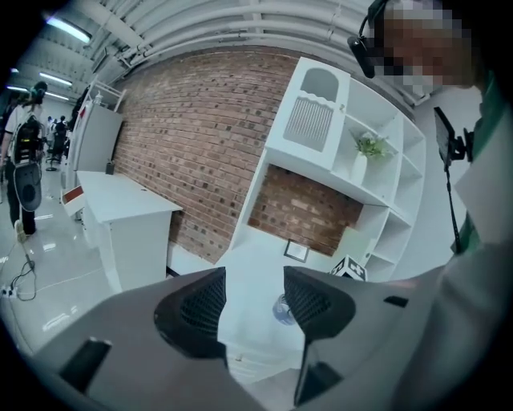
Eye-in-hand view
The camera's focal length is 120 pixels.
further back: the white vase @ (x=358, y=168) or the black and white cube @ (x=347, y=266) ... the white vase
